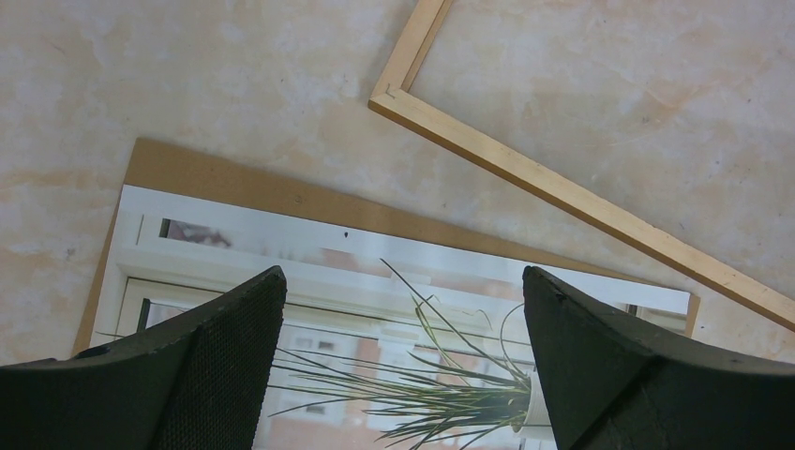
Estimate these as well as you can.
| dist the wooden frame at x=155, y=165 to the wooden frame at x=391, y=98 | 156 mm |
